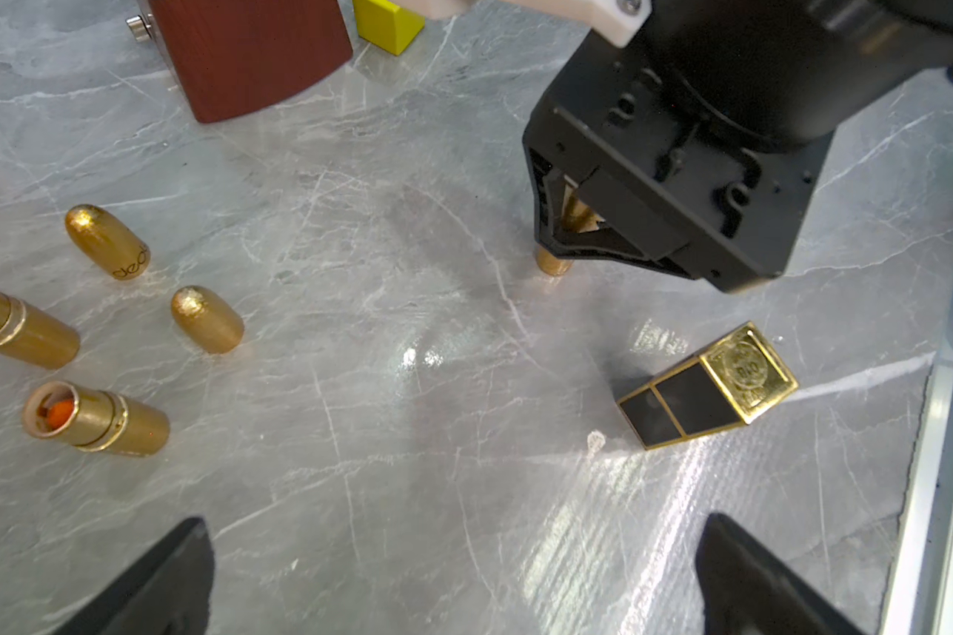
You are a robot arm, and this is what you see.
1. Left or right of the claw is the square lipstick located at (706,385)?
Going by the photo, right.
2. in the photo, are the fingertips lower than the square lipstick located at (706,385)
Yes.
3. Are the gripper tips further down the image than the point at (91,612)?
No.
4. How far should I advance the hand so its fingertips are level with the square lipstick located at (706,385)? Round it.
The square lipstick located at (706,385): 6 centimetres.
